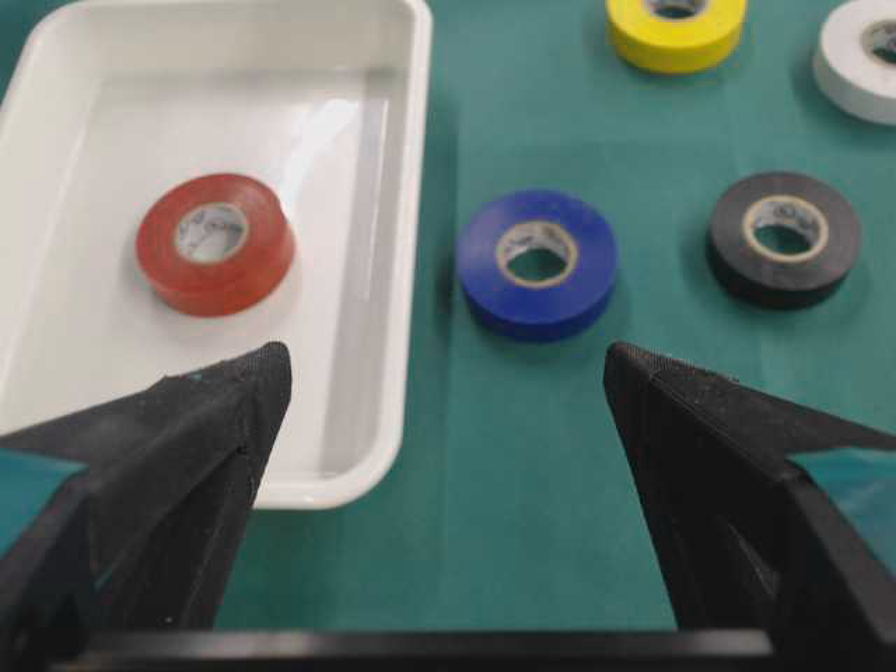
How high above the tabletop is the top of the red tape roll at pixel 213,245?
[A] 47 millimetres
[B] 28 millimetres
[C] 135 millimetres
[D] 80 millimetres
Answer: [B] 28 millimetres
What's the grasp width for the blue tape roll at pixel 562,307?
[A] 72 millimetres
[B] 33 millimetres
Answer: [A] 72 millimetres
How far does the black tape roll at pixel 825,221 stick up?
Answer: 19 millimetres.
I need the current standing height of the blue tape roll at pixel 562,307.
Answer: 19 millimetres.
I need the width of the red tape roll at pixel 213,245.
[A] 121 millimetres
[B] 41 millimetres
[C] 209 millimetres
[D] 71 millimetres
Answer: [D] 71 millimetres
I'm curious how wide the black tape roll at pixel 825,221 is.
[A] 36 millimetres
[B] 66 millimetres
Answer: [B] 66 millimetres
